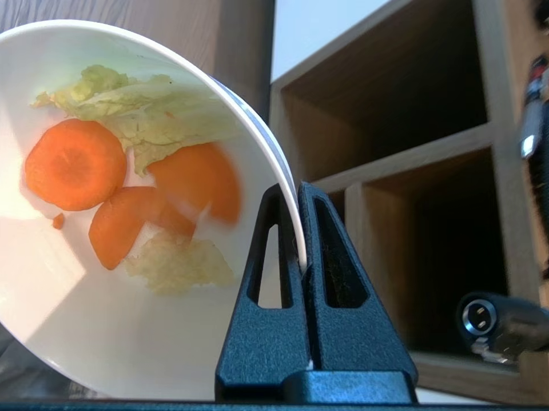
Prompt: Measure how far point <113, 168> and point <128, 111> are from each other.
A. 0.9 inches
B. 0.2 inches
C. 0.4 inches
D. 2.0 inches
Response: A

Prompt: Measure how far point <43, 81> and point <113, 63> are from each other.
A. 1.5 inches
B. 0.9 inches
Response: B

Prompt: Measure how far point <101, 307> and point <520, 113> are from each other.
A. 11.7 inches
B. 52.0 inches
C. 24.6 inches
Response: A

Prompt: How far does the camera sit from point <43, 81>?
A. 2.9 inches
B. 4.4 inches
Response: B

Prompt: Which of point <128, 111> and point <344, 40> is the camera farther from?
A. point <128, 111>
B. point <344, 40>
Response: B

